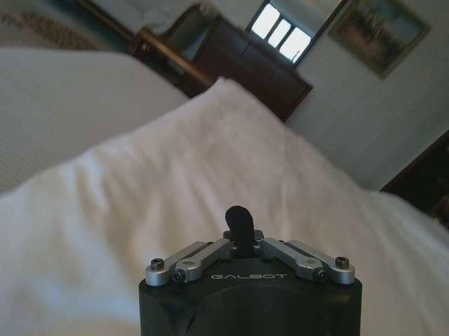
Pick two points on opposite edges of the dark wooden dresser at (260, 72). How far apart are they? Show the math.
Physical size ≈ 113.8 cm
Edge pixels: (205, 38), (302, 98)
Size in pixels = √((302 − 205)² + (98 − 38)²) = 114 px
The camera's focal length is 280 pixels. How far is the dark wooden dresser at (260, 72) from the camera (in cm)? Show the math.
Depth = focal length × physical size ÷ size in pixels = 280 × 113.8 ÷ 114 = 279.5 cm
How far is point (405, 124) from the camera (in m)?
3.16
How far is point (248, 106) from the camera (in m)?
1.14
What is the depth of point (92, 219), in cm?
24.9
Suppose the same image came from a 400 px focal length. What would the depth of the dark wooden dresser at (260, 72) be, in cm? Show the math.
Depth = focal length × physical size ÷ size in pixels = 400 × 113.8 ÷ 114 = 399.3 cm
